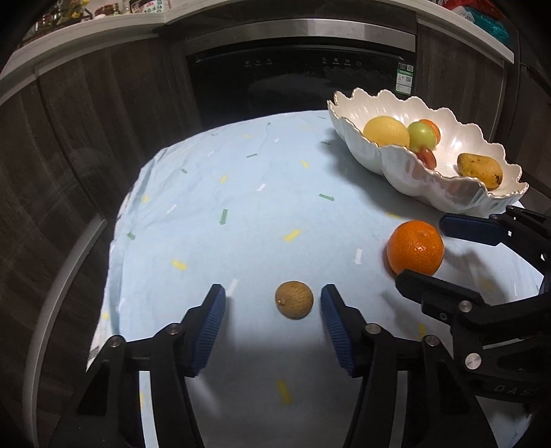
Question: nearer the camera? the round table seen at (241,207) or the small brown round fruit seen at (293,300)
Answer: the small brown round fruit

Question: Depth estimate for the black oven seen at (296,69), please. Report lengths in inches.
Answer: 15.7 inches

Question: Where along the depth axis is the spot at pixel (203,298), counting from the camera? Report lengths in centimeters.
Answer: 13.6 centimeters

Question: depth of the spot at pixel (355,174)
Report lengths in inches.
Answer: 8.6 inches

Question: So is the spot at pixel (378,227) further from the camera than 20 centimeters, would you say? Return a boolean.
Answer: false

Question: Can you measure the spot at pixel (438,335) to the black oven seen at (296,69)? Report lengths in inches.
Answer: 22.0 inches

